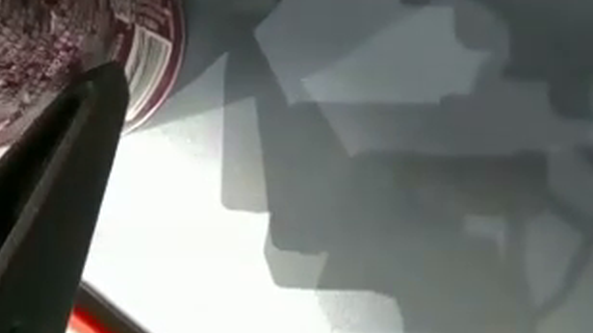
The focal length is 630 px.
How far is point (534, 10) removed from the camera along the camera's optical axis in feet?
0.64

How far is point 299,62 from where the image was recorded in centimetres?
20.2

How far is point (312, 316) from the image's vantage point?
0.667 feet

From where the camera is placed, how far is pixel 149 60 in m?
0.18

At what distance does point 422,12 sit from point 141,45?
8.9cm

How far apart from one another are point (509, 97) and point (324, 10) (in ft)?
0.21

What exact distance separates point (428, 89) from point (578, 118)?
0.157 ft

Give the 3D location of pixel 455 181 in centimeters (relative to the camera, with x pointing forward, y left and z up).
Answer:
(19.8, -5.0, -0.5)

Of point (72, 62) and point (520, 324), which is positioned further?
point (520, 324)

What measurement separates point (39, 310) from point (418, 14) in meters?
0.15

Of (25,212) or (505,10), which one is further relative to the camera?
(505,10)

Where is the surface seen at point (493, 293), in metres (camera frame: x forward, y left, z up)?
(0.197, -0.062, -0.039)

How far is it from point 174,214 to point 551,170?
12.1cm

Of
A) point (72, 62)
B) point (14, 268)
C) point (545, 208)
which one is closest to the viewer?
point (14, 268)

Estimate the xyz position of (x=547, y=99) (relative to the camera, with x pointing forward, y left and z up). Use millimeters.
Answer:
(194, -80, 21)

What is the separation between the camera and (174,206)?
20.8 centimetres

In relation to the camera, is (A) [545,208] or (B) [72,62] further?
(A) [545,208]

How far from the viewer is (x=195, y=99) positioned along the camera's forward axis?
207mm

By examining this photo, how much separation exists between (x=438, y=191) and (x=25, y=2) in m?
0.13

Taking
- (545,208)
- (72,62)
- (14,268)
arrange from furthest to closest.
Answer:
(545,208), (72,62), (14,268)

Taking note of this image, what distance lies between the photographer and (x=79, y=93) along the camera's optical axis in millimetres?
110

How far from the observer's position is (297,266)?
0.20m

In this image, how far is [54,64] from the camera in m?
0.13
